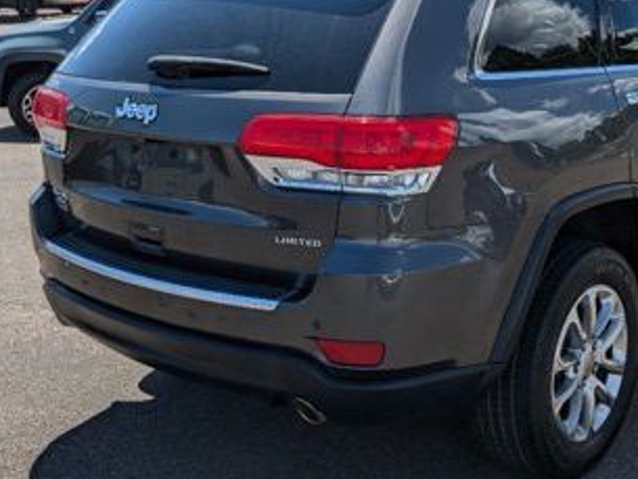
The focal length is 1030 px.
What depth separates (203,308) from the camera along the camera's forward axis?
3.05 metres

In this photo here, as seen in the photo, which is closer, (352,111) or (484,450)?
(352,111)

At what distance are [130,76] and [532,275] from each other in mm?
1445

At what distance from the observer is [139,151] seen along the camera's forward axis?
326 centimetres

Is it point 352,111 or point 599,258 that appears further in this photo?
point 599,258

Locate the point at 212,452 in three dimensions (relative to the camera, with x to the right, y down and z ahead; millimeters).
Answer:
(-369, 745, 3744)

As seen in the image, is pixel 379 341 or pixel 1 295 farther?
pixel 1 295

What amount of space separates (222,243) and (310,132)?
45 cm

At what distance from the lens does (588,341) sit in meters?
3.44

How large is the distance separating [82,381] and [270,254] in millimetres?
1743

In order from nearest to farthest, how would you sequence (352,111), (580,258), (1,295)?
(352,111), (580,258), (1,295)

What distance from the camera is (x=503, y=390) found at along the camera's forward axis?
3.20m

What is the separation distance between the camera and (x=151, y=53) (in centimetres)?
341

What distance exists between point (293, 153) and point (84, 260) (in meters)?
0.99

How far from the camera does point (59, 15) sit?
117ft

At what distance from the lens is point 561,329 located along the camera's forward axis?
127 inches

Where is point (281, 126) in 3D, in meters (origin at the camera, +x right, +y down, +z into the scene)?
(-0.10, -0.31, 2.85)

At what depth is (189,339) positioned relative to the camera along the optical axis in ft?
10.2

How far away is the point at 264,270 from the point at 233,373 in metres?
0.31

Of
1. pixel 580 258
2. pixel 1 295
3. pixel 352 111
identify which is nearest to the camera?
pixel 352 111

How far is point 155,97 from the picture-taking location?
321 cm

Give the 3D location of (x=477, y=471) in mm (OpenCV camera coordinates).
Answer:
(544, 789, 3556)

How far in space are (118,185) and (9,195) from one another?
5166 millimetres
